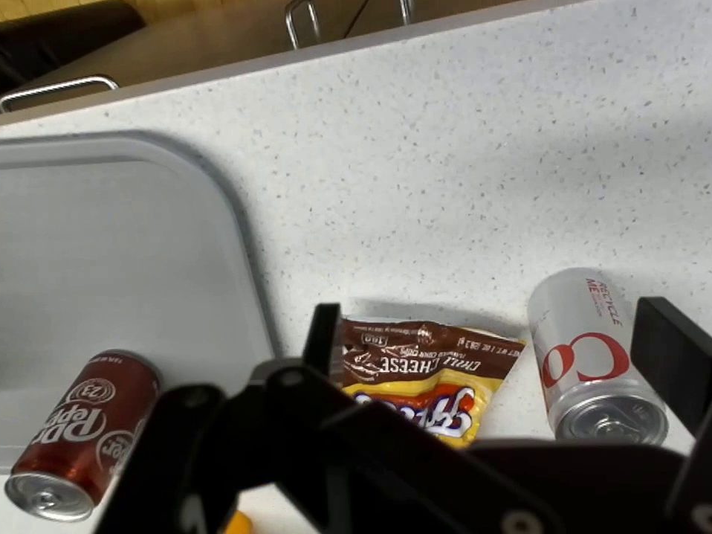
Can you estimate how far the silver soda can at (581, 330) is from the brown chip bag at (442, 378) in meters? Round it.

0.12

